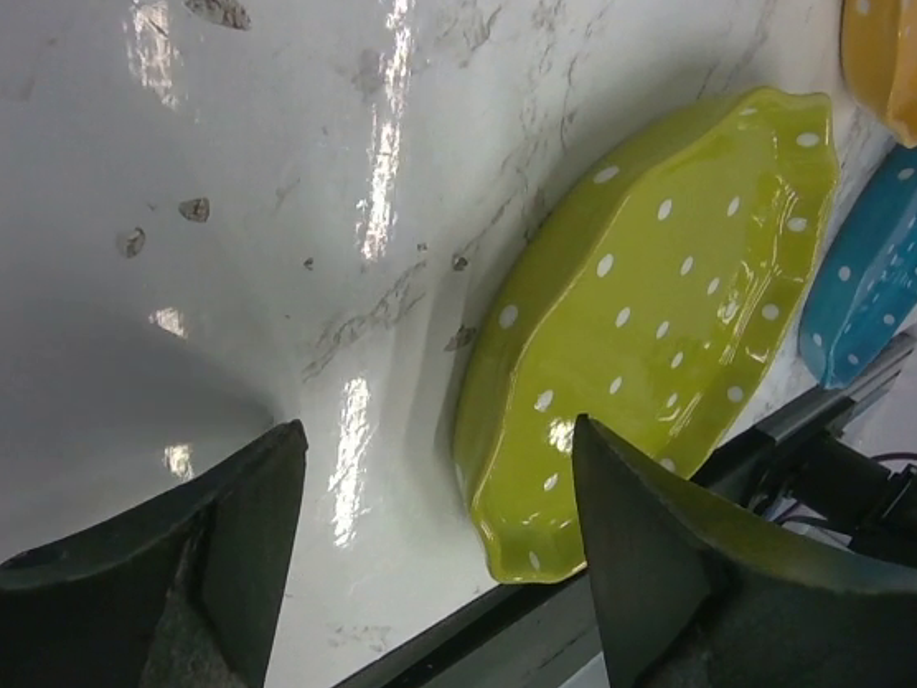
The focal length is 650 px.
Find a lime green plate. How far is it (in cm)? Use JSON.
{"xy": [647, 334], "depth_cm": 23.8}
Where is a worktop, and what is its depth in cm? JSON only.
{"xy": [236, 202], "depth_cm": 11.9}
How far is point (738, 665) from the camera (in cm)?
6.6
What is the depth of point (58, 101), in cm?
9.3
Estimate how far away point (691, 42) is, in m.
0.185
